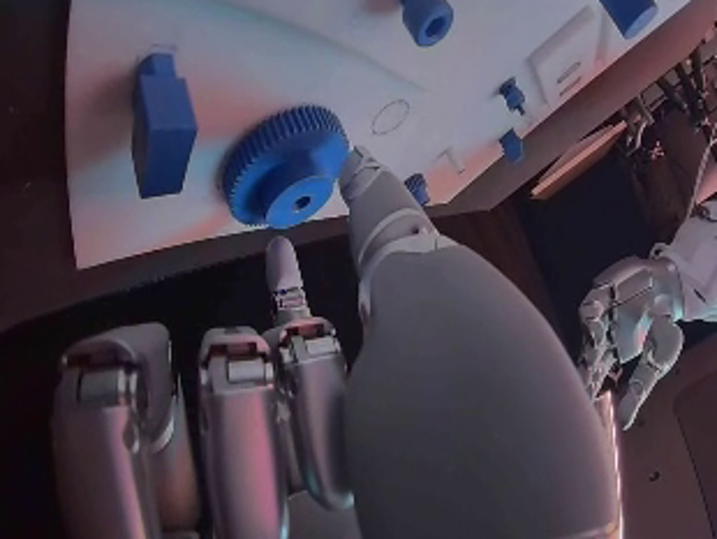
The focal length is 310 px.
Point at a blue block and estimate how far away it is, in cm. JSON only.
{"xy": [165, 126], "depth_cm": 6.0}
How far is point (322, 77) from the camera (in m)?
0.108
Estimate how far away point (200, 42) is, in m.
0.068
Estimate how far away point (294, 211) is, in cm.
14.3
